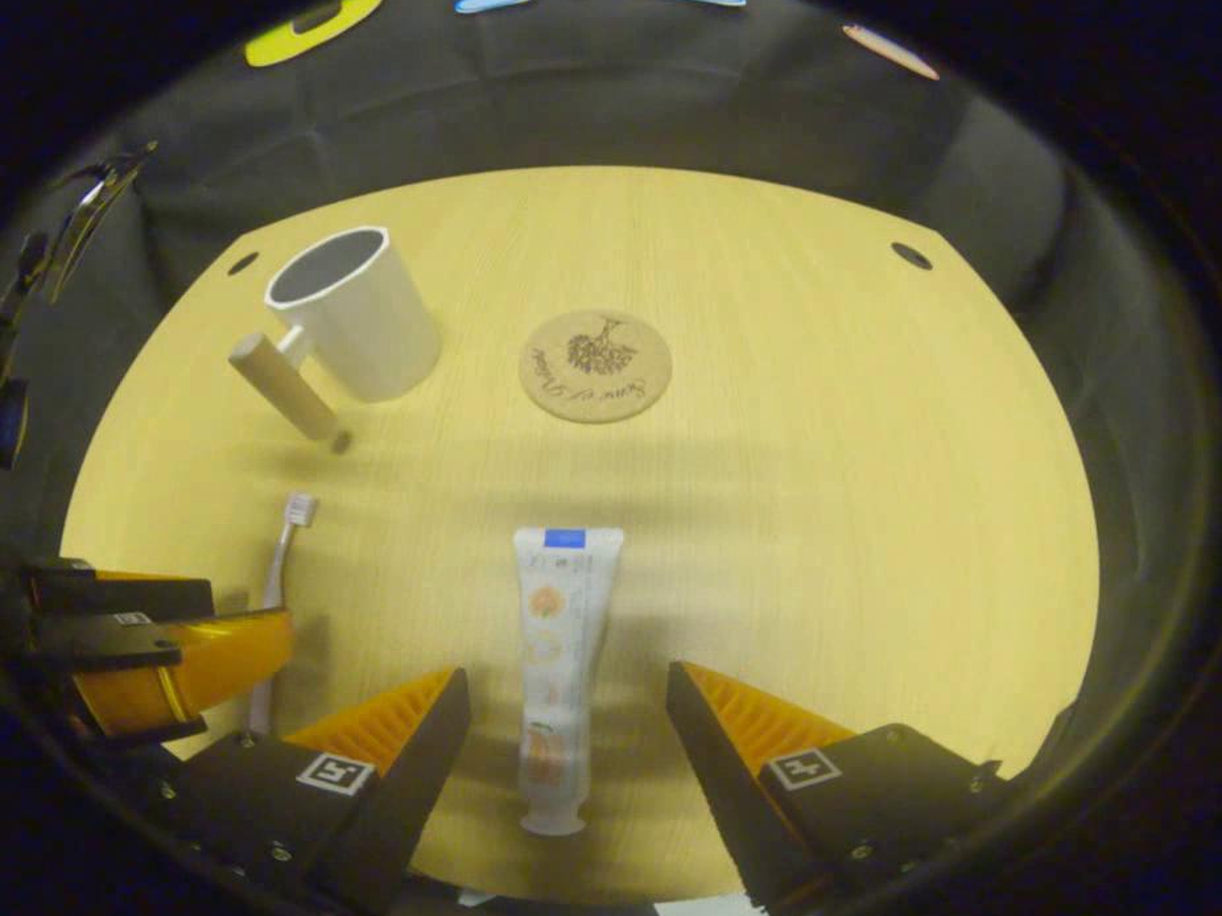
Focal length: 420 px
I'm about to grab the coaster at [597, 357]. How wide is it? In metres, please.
About 0.088m, judging by the image.
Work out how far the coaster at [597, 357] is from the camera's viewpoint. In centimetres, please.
The camera is 23.5cm from the coaster at [597, 357].
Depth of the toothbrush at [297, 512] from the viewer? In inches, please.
About 7.9in.
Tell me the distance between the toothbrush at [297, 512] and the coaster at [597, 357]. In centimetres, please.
Somewhere around 19.9cm.
